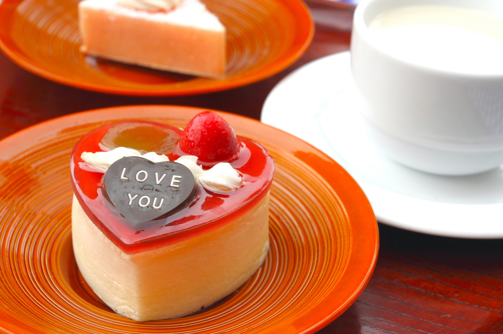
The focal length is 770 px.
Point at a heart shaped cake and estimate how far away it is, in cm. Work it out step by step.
Pixel: (168, 214)
Endpoints: (81, 271), (265, 150)
Size in the image = sqrt((265 - 81)^2 + (271 - 150)^2) = 220 px
True size ≈ 8.3 cm
Distance from the camera = focal length * true size / size in the image = 770 * 8.3 / 220 = 29.1 cm
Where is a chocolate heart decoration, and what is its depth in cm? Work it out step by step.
Pixel: (148, 188)
Endpoints: (104, 186), (195, 190)
Size in the image = sqrt((195 - 104)^2 + (190 - 186)^2) = 91 px
True size ≈ 3.3 cm
Distance from the camera = focal length * true size / size in the image = 770 * 3.3 / 91 = 27.9 cm
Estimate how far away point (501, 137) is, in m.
0.34
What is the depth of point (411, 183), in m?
0.37
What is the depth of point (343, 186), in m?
0.33
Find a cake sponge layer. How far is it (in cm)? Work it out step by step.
Pixel: (171, 266)
Endpoints: (83, 276), (266, 254)
Size in the image = sqrt((266 - 83)^2 + (276 - 254)^2) = 184 px
True size ≈ 7.0 cm
Distance from the camera = focal length * true size / size in the image = 770 * 7.0 / 184 = 29.3 cm
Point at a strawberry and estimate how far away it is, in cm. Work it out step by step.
Pixel: (209, 138)
Endpoints: (184, 129), (237, 148)
Size in the image = sqrt((237 - 184)^2 + (148 - 129)^2) = 56 px
True size ≈ 2.2 cm
Distance from the camera = focal length * true size / size in the image = 770 * 2.2 / 56 = 30.3 cm
